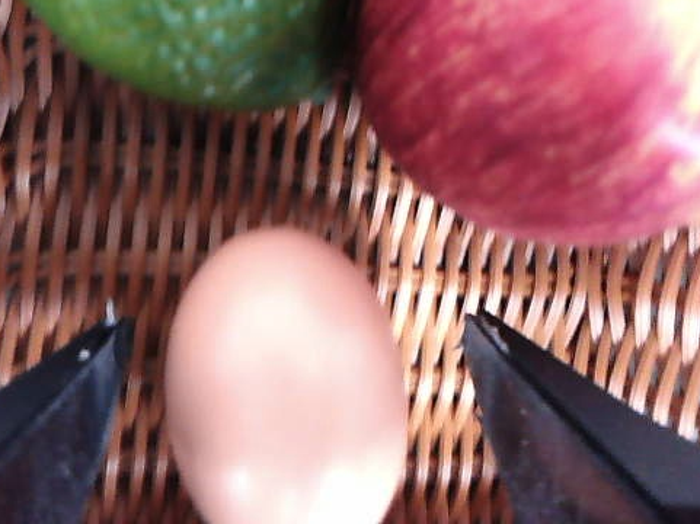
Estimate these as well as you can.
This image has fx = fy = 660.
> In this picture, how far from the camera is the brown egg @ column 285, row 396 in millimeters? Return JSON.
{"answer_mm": 104}
